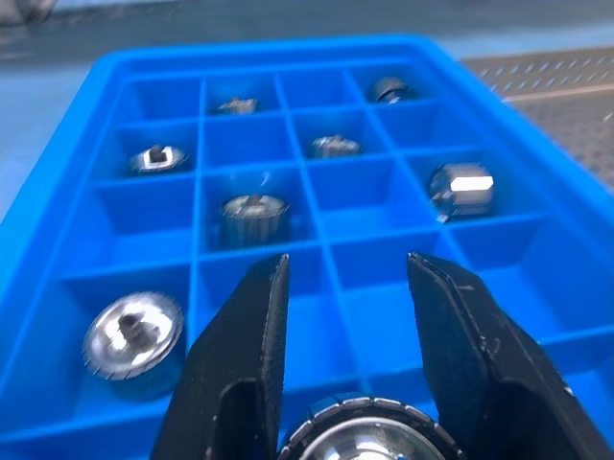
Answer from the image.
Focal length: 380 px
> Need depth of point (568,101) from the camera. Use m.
Approximately 0.330 m
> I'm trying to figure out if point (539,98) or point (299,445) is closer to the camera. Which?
Point (299,445)
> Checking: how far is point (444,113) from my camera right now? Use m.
Approximately 0.240 m
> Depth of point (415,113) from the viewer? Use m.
Approximately 0.246 m
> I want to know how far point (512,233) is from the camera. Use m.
Approximately 0.172 m
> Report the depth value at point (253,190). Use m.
Approximately 0.201 m
